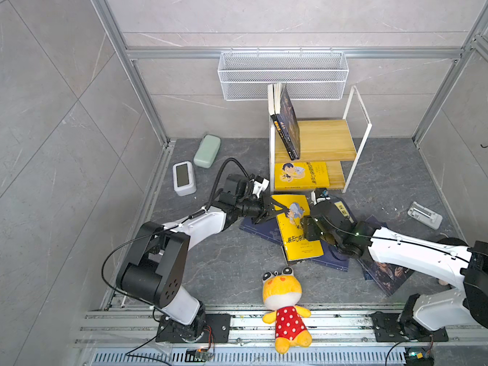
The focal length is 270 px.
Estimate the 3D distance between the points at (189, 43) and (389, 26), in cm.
68.6
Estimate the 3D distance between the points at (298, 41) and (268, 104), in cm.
31.6
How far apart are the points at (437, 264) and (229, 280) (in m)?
0.603
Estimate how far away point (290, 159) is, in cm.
87.4
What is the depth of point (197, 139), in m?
1.232
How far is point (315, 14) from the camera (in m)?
0.855
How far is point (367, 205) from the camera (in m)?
1.018
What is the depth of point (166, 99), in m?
1.103
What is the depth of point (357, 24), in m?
0.876
